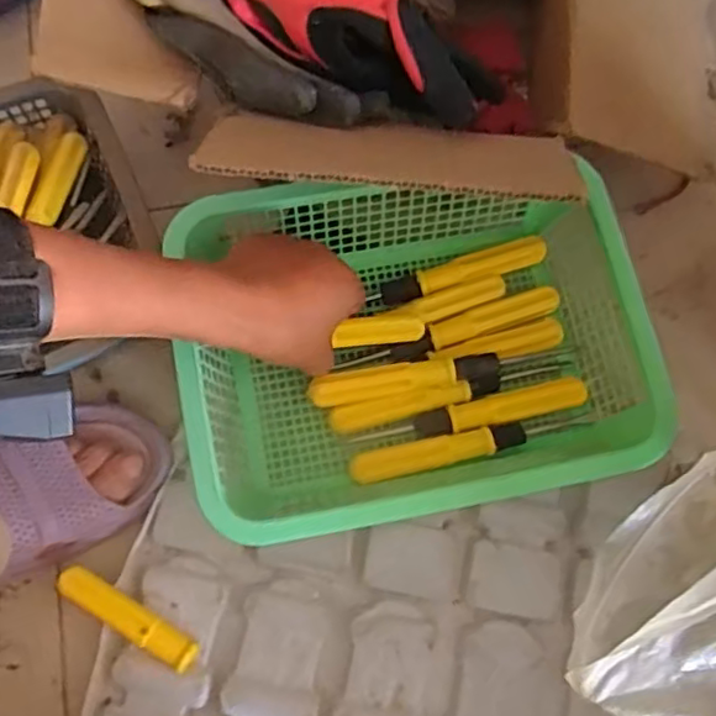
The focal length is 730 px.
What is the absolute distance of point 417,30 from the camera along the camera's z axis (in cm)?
44.7

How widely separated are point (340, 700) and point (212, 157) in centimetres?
32.9

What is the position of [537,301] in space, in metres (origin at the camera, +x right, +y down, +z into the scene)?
(0.126, -0.039, 0.508)

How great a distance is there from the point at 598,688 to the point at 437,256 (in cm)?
32.0

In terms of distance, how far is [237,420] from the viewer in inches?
18.65

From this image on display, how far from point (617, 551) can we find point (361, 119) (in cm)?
29.5

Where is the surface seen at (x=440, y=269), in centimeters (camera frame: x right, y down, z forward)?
(5.8, -6.2, 51.3)

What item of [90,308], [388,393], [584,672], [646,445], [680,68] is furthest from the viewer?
[680,68]

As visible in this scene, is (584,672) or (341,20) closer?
(584,672)

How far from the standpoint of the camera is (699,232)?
1.895 ft

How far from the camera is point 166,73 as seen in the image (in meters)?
0.490

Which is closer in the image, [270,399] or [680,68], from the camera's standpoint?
[270,399]

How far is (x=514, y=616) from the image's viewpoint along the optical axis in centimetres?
47.0

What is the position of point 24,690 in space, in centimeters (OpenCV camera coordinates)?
(-21.1, 21.1, 45.9)

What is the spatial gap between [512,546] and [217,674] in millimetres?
206

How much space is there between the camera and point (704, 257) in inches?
22.52

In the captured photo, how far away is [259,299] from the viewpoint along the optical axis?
38.0cm

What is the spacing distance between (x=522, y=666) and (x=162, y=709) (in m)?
0.225

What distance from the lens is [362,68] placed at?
459 millimetres

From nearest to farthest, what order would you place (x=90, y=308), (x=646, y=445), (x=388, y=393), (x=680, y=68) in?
(x=90, y=308)
(x=646, y=445)
(x=388, y=393)
(x=680, y=68)

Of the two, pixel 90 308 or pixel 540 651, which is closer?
pixel 90 308

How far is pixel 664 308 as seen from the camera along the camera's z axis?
558 millimetres

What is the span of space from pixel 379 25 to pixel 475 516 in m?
0.320
